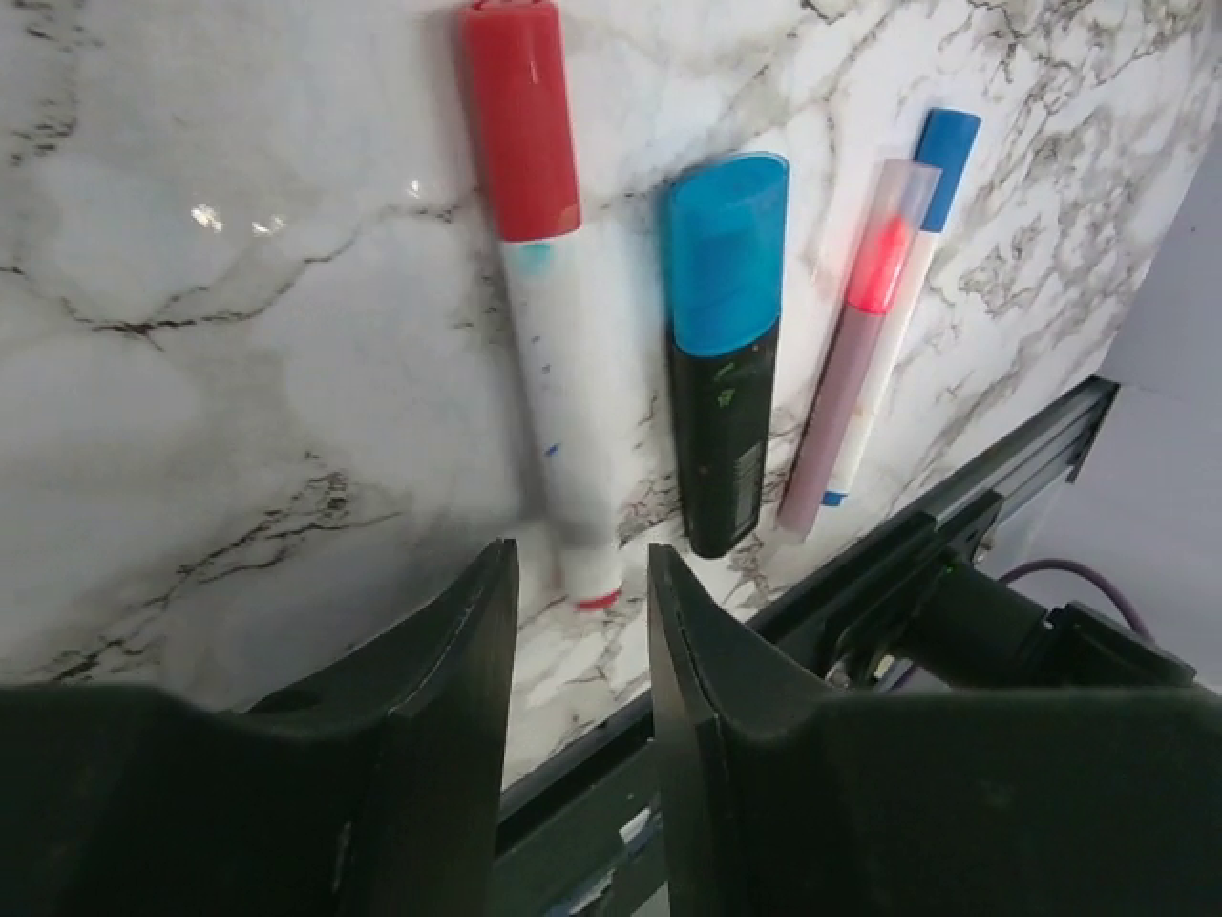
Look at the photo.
* **the dark marker at (722,449) - width:** 2.5 centimeters
* **the red cap at (520,117) distance from viewpoint:** 10.2 centimeters
* **lens-to-white pen at (554,383) distance:** 13.4 centimeters
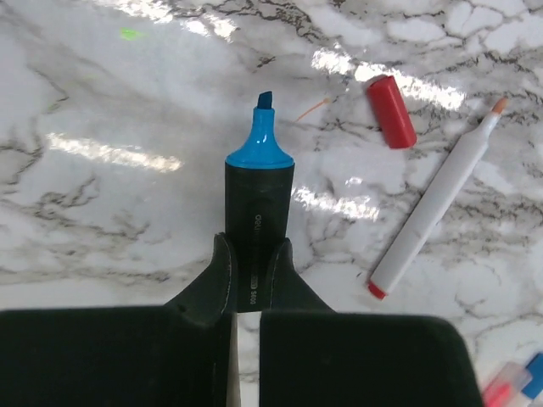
* **the short cap at (391,111) - width:** 1.3 centimeters
* **the slim pen at (433,208) distance from viewpoint:** 16.1 centimeters
* **lens-to-short cap at (391,111) distance:** 14.1 centimeters
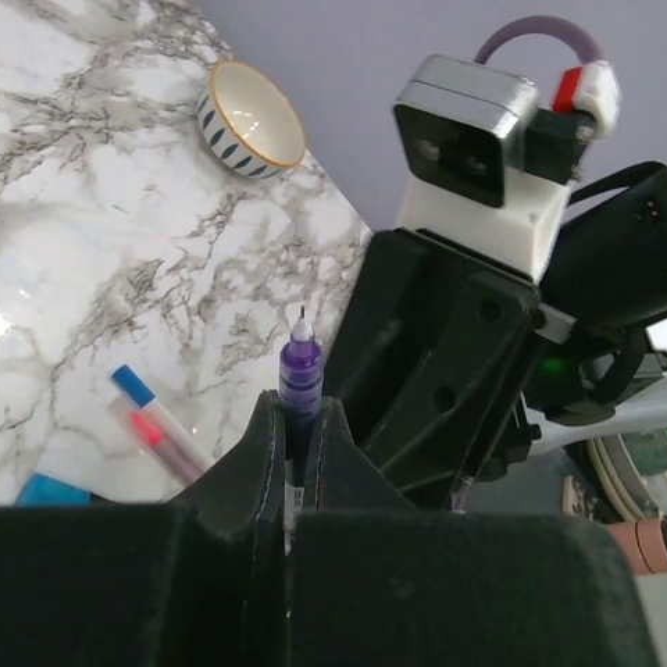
* **the small bowl at (250,118) - width:** 10.4 centimeters
* **the thin dark navy pen at (300,373) distance from viewpoint:** 12.0 centimeters
* **lens-to-small bowl at (250,118) distance:** 54.4 centimeters
